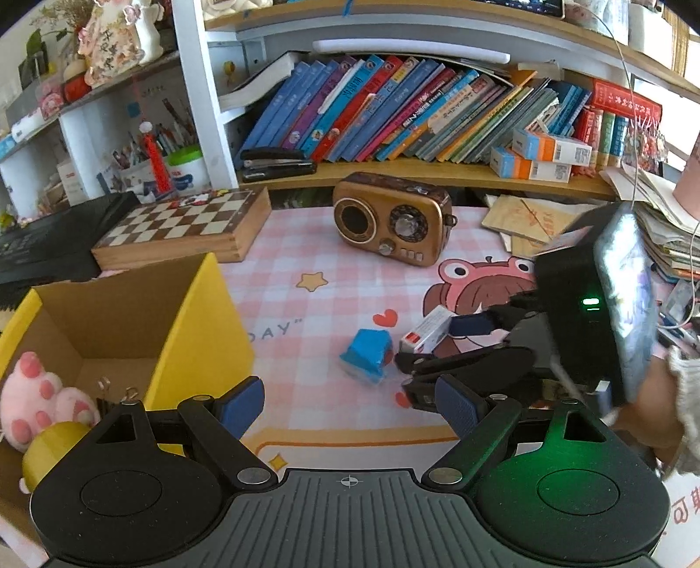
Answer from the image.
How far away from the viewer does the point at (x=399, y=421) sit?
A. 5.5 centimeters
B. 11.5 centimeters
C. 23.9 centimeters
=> C
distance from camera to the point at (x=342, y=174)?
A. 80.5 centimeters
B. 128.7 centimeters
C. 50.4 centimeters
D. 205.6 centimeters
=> C
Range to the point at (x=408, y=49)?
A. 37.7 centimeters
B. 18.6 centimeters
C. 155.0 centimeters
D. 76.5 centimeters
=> A
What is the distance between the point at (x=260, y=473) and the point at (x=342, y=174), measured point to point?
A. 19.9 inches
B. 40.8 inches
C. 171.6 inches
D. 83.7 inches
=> A
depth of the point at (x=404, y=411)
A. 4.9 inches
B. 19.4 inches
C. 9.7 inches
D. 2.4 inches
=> C
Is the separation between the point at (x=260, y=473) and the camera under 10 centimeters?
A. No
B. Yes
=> B
